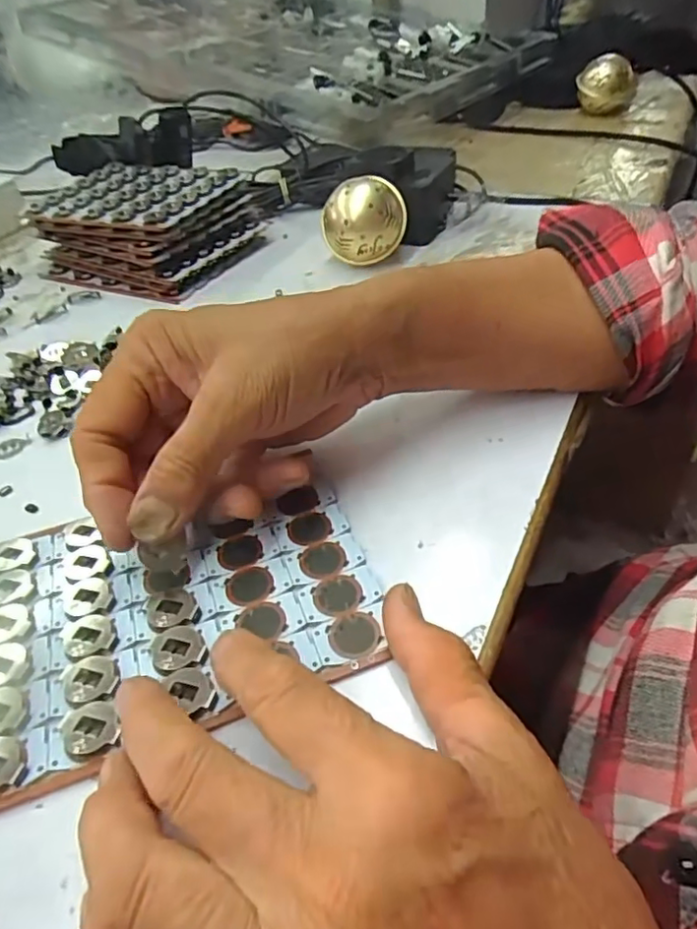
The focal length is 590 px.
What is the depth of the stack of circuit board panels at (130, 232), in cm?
46.4
